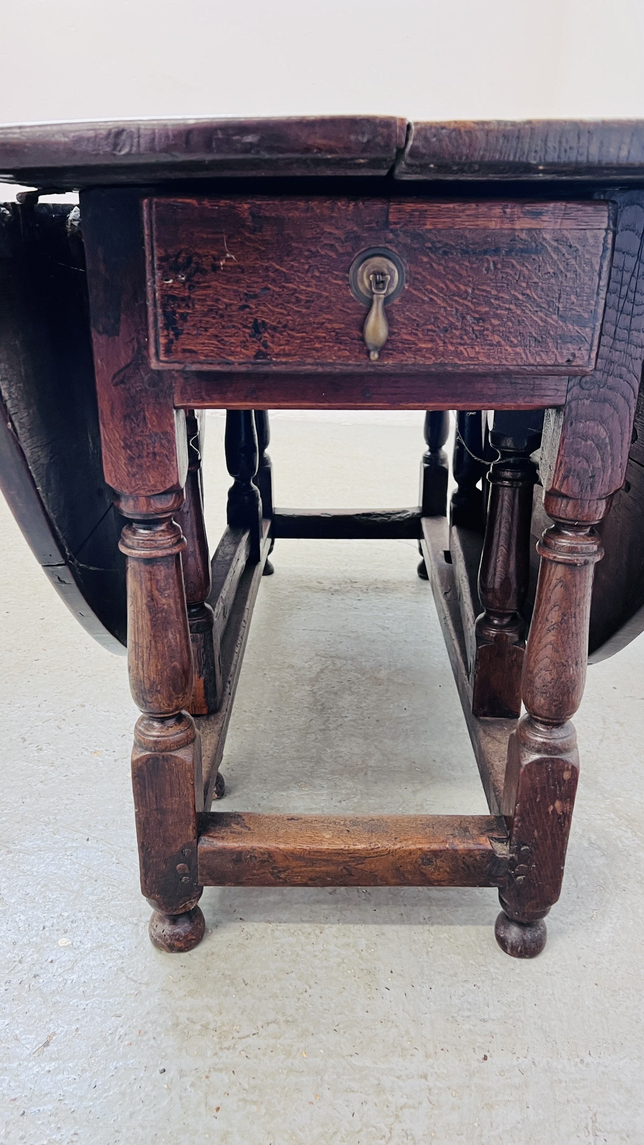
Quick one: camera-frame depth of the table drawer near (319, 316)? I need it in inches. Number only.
31.2
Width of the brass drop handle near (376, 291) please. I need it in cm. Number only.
3.5
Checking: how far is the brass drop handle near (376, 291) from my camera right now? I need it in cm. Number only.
77.3
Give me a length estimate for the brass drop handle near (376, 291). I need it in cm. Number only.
8.4
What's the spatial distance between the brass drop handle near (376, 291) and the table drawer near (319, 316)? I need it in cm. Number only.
4.8
